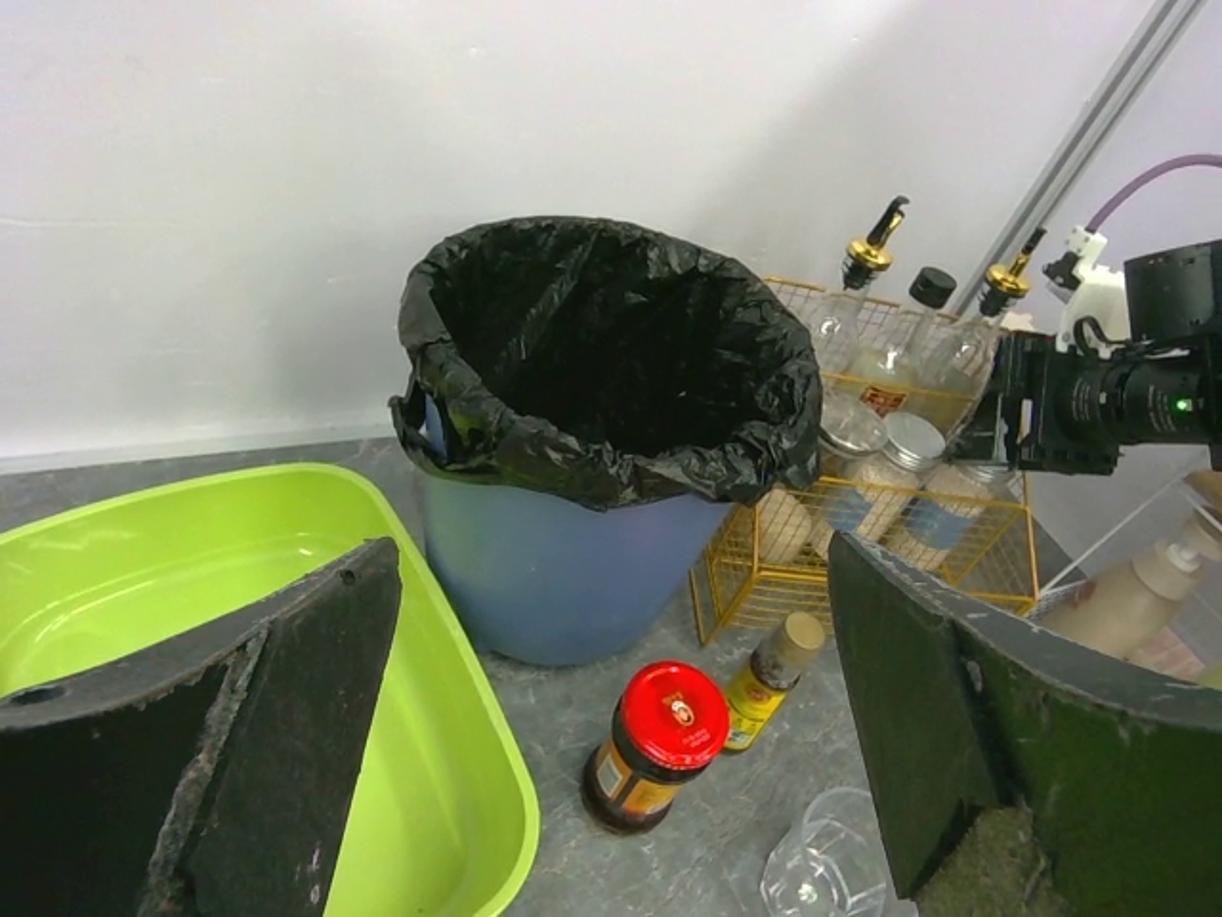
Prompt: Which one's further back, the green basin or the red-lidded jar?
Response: the green basin

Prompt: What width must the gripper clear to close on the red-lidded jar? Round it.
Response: 6cm

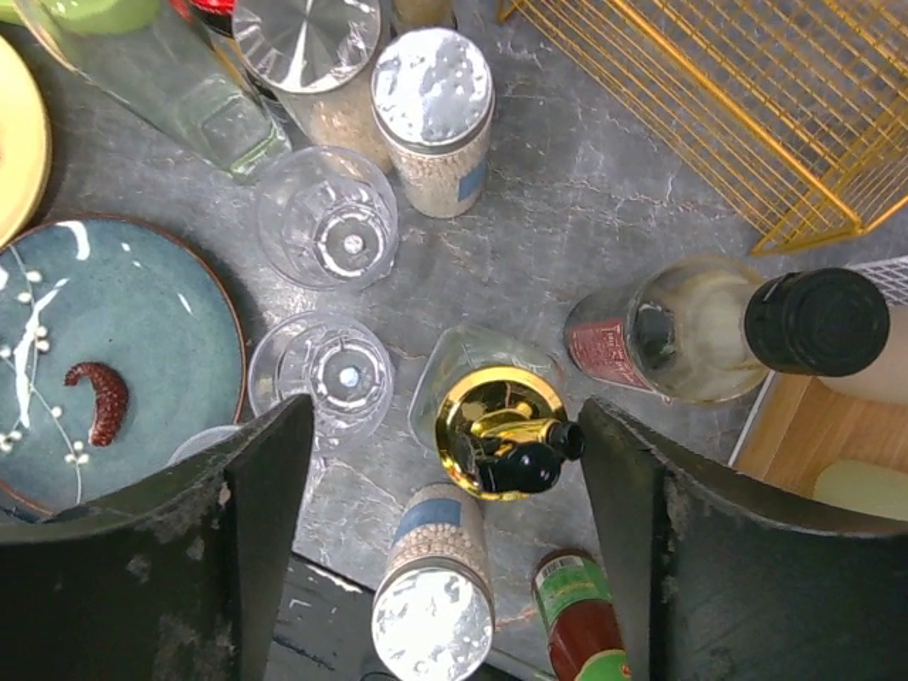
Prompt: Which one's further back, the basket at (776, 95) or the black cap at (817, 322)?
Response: the basket

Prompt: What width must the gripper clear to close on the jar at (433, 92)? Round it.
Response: 5cm

